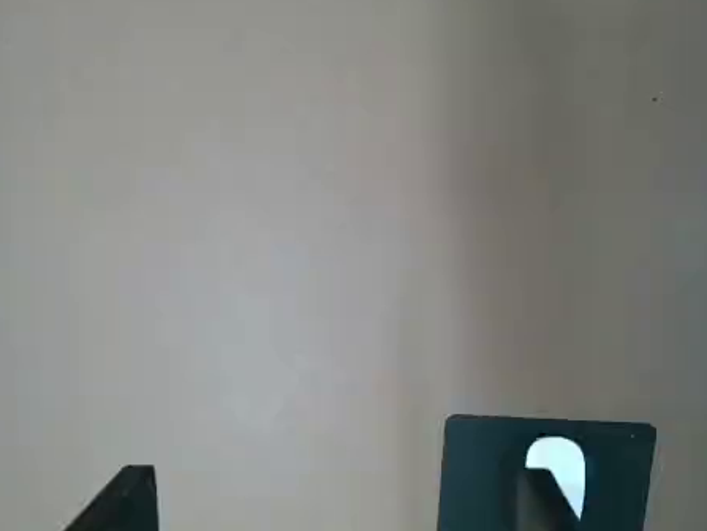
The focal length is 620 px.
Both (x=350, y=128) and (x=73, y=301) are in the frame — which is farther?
(x=73, y=301)

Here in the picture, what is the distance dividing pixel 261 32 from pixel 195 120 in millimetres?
99

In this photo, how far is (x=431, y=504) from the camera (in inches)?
23.88

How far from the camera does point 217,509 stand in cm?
61.8

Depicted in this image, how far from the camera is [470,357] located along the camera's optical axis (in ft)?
1.92

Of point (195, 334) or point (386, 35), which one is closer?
point (386, 35)

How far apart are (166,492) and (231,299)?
212 millimetres

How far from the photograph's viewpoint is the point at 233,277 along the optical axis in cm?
58.4

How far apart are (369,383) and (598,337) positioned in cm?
22.3

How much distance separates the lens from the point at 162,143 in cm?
56.9

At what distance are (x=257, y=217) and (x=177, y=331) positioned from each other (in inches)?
5.32

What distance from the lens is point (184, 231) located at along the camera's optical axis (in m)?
0.58

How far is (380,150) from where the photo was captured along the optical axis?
560 millimetres

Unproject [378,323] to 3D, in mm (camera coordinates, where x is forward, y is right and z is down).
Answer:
(583, 24, 55)

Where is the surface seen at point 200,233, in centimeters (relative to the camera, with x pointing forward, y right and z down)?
(57.9, -14.3, -3.0)

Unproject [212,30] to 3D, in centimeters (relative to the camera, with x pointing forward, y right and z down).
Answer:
(55.2, -12.5, -20.9)

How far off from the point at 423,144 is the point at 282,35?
158mm

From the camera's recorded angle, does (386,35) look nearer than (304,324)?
Yes

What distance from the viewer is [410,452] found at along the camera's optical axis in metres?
0.60

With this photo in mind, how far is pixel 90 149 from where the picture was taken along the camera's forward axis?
0.57 metres

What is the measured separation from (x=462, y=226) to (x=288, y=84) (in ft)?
0.67
